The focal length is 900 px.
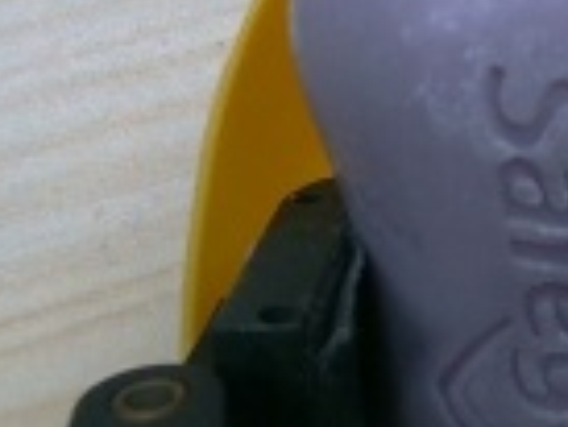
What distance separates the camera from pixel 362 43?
0.072 metres

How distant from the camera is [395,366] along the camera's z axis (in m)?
0.083

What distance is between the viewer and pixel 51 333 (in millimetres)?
158

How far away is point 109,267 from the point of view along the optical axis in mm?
157

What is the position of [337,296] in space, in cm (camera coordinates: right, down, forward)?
(0.5, 0.7, 8.2)

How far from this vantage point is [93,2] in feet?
0.513

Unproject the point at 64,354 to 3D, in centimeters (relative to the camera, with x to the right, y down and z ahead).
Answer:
(-3.4, 2.3, 15.8)

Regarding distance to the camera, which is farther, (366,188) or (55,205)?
(55,205)

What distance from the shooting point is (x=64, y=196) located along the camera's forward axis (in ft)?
0.518

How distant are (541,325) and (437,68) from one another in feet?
0.076

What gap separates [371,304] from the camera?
0.086m

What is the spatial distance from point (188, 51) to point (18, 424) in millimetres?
67

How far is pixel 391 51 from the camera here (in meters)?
0.070

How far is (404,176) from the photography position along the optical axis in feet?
0.241

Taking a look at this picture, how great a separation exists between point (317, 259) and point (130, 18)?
0.282ft

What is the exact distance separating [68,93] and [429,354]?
0.097 metres

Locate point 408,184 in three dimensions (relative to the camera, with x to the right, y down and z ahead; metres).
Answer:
(0.010, -0.002, 0.074)
